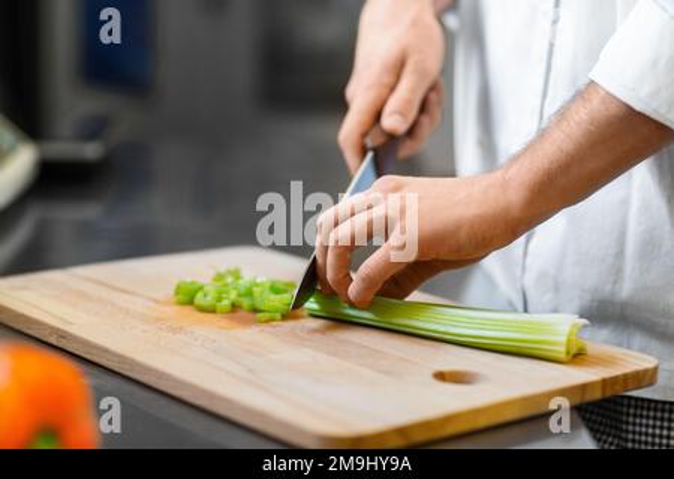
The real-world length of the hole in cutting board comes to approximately 4 cm.
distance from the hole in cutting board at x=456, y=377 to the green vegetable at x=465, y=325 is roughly 8 cm
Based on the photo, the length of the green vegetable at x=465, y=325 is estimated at 24 cm.
